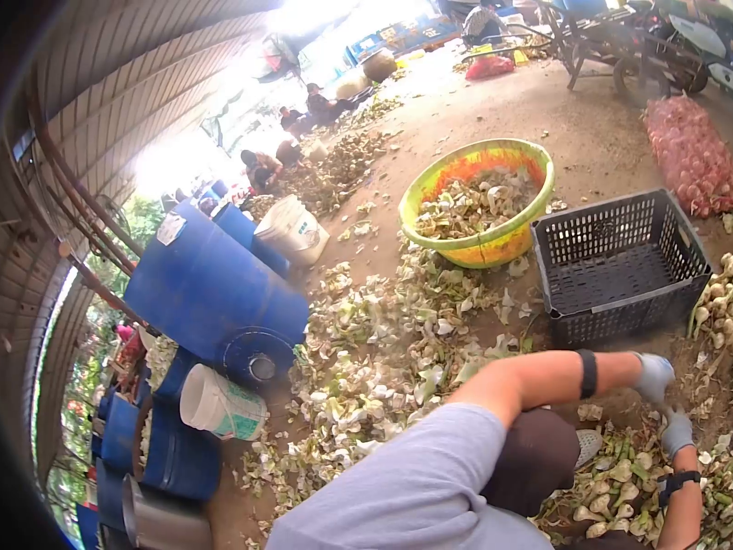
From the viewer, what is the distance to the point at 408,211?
3.456 ft

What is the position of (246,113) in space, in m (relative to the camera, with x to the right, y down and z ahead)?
(-5.567, -7.000, 10.287)

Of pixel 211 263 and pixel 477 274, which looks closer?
pixel 477 274

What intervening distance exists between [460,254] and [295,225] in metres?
0.991

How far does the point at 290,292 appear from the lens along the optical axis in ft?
4.444

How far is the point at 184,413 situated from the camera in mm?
959

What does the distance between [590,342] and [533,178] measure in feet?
2.156

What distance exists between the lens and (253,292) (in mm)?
1112

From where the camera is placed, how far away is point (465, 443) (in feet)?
0.584

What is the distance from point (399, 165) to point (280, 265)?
104.4 cm

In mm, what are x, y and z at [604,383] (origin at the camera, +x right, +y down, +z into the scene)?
(292, 142, 241)

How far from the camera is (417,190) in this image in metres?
1.107

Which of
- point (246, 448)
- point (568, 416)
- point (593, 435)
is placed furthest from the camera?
point (246, 448)

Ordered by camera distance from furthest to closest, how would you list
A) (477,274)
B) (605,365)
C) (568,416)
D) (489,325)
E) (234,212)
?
(234,212) → (477,274) → (489,325) → (568,416) → (605,365)

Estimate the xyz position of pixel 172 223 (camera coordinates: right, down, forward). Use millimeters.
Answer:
(-726, -182, 853)

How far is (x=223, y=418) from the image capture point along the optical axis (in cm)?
97.3

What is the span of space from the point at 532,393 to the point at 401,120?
2.725 metres

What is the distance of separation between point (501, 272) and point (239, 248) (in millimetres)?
1062

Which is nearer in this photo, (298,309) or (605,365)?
(605,365)

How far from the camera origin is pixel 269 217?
1.594 metres

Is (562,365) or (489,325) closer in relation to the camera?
(562,365)

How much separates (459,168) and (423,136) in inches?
40.07

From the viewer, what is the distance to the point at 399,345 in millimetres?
951
